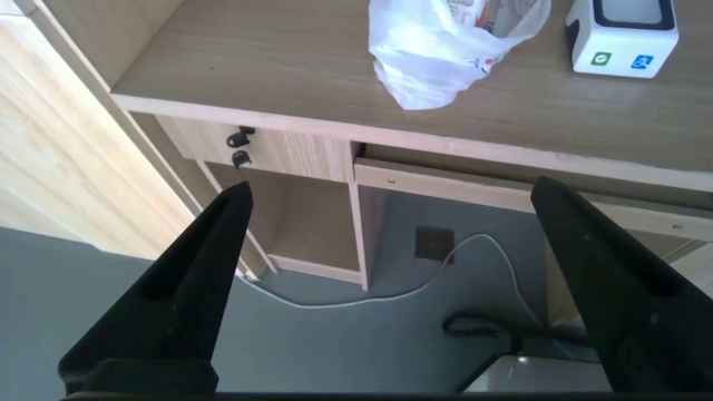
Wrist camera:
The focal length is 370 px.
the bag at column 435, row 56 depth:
0.384 m
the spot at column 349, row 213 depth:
1.066 m
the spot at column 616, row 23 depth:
0.427 m
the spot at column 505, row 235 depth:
1.142 m
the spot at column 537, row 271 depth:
1.081 m
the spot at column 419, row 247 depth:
1.134 m
